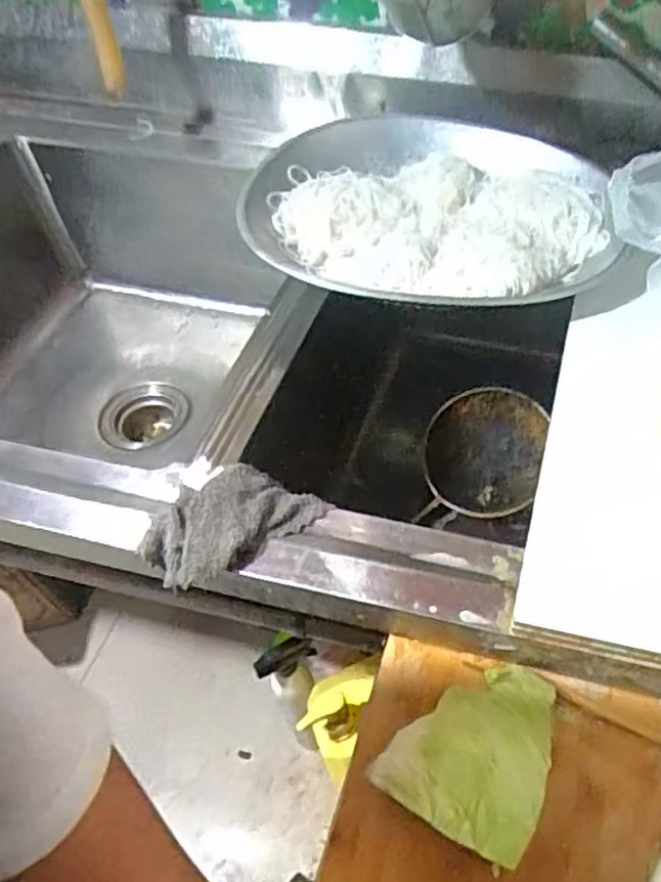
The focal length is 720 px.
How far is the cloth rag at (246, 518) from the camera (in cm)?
53.5
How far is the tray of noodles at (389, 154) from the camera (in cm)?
72.1
